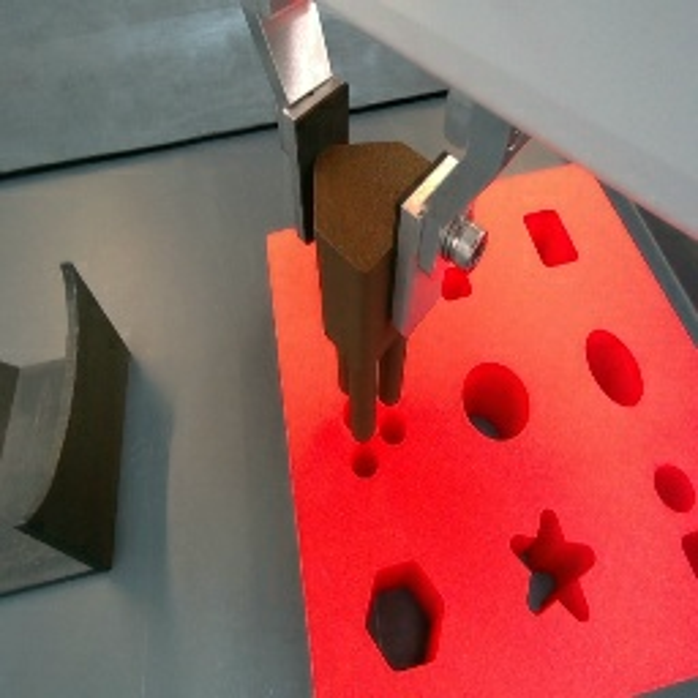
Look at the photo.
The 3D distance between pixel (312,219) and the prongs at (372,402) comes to 63 mm.
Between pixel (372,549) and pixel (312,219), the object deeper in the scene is pixel (372,549).
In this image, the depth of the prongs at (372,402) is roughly 182 mm.
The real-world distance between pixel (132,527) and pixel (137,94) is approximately 303 mm.
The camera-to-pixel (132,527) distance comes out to 261 mm.
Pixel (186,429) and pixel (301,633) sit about 125 mm from each other.
